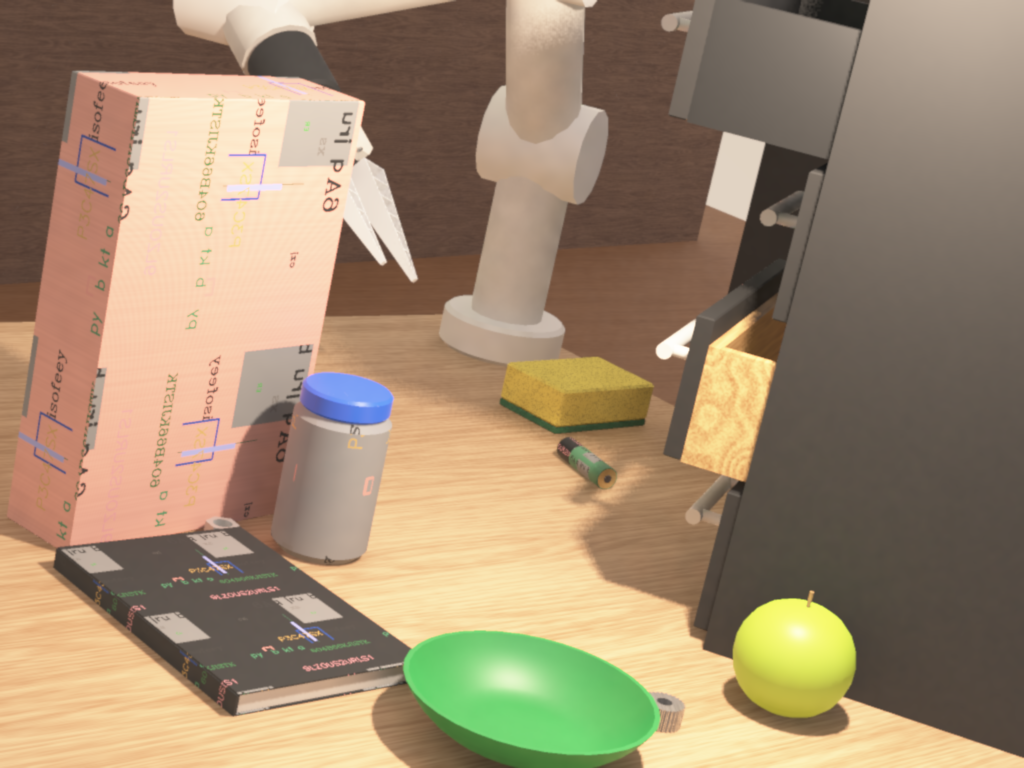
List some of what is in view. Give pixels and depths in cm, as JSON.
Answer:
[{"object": "bowl", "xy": [529, 699], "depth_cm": 116.5}, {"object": "box", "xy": [178, 300], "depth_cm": 122.9}]

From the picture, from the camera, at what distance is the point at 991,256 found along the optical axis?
1.19m

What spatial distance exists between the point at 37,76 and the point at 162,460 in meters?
3.58

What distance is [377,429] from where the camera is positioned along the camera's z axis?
128.4cm

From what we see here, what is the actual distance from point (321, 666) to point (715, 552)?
0.964 feet

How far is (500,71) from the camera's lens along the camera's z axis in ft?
19.29

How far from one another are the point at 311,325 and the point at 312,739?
34.3 centimetres

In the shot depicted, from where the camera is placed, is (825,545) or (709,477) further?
(709,477)

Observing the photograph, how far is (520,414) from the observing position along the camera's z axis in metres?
1.69

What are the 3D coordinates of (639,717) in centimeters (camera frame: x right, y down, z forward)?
(7.2, 18.7, 113.2)

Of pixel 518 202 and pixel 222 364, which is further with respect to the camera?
pixel 518 202

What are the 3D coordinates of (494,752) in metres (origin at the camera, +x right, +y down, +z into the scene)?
(-0.009, 0.194, 1.061)

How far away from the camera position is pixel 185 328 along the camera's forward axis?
4.075ft

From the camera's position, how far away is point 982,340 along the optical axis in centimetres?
119.9

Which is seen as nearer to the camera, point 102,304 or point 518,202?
point 102,304

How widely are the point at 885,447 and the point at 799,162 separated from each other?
0.95m

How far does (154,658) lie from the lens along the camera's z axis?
112.6 cm

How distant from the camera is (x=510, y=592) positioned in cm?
132.4
